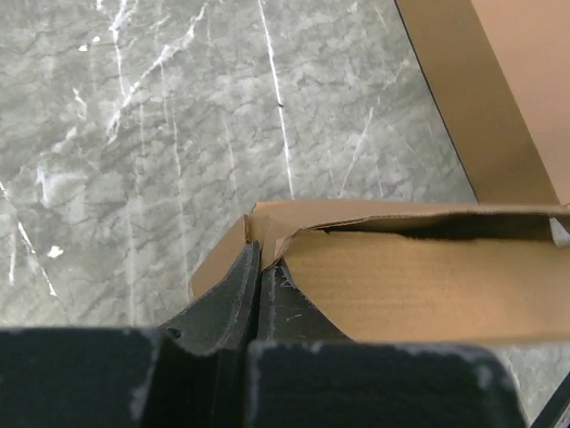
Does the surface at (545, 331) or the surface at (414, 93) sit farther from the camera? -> the surface at (414, 93)
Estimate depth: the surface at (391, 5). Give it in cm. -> 39.0 cm
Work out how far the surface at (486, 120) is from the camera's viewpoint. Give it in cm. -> 33.9 cm
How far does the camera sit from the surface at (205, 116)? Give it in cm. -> 26.8 cm
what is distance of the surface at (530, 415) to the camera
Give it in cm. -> 31.4 cm
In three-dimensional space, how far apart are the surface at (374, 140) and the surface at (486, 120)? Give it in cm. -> 9.6 cm
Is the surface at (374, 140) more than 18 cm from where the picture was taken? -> yes
